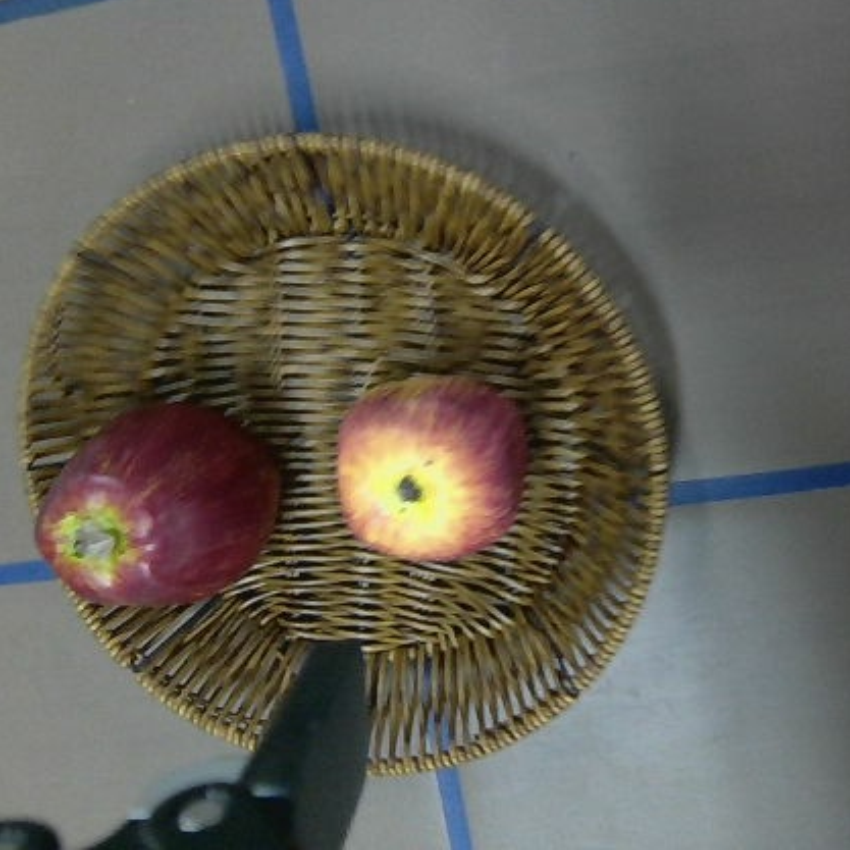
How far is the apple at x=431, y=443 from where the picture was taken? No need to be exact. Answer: Around 32 cm.
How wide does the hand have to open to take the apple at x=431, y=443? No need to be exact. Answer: Around 6 cm.
